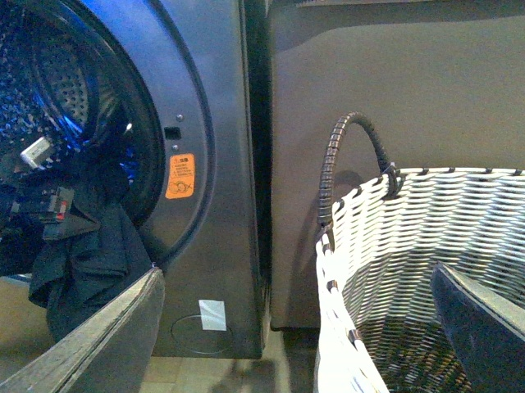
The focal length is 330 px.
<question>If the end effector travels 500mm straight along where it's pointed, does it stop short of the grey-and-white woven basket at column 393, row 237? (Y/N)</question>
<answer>N</answer>
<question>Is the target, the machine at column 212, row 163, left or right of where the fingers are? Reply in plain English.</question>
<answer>From the hand's current position, the machine at column 212, row 163 is to the left.</answer>
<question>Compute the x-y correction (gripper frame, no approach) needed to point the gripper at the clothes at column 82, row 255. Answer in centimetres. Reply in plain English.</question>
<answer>To line the gripper up with the clothes at column 82, row 255 in its own frame, it should move 25.2cm to the left and 21.3cm down.</answer>
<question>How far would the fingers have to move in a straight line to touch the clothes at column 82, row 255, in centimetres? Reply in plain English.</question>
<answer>The separation between the fingertips and the clothes at column 82, row 255 measures 42.2cm.</answer>
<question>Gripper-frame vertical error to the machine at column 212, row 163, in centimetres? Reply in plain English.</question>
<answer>The up/down offset of the machine at column 212, row 163 from the tool axis, in the gripper's own frame, is 9.1cm down.</answer>
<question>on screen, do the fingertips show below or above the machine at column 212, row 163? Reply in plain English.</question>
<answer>The fingertips appear below the machine at column 212, row 163 in the image.</answer>
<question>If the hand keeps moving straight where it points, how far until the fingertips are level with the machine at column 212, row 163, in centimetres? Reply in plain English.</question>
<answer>Ignoring sideways offset, the machine at column 212, row 163 is ahead of the fingertips along the approach axis by 29.3cm.</answer>
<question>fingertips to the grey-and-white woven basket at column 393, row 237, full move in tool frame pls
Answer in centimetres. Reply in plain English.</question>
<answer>Using the gripper's own axes, the move from the fingertips to the grey-and-white woven basket at column 393, row 237 is 15.6cm to the right, 17.8cm down and 25.8cm forward.</answer>
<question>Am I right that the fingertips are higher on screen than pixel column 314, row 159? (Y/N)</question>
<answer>N.</answer>
